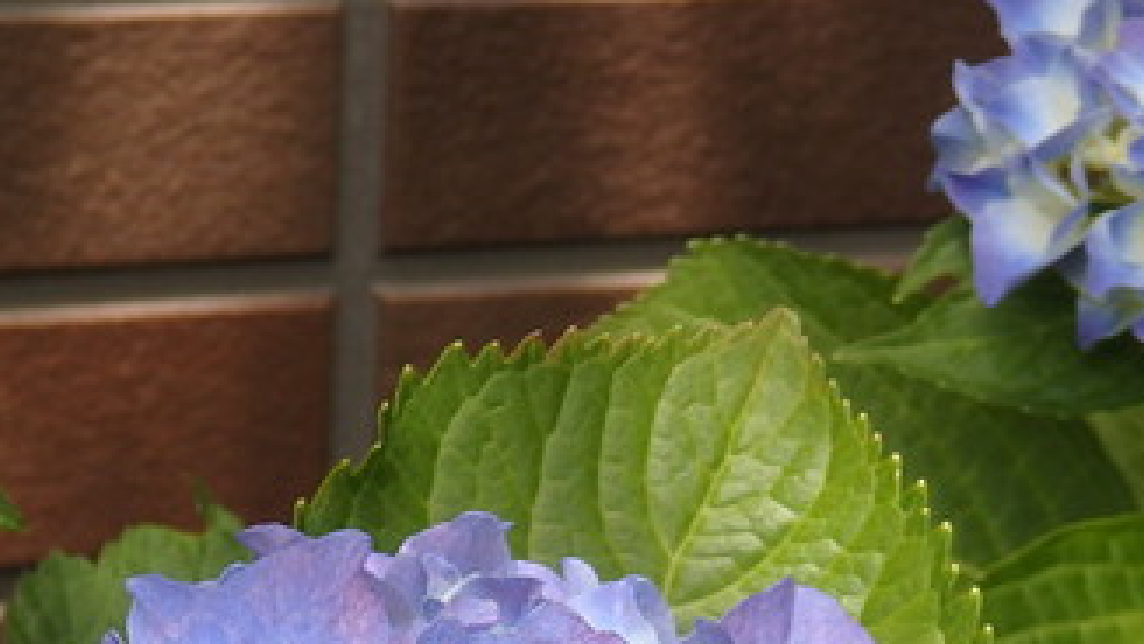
Is it the large green leaf at <673, 477> or the spot at pixel <939, 453> that's closer to the camera? Tell me briefly. Should be the large green leaf at <673, 477>.
What's the distance from my viewpoint to the spot at pixel <743, 113>? Report lengths in meters. Answer in a sentence. I'd say 1.010 metres.
dist the spot at pixel <523, 134> to the large green leaf at <673, 477>? Report lengths in meters. Tell me briefly. Best guess: 0.332 metres.
Depth to the spot at pixel <523, 134>, please. Report lengths in meters. Tell me briefly. 0.991 metres.
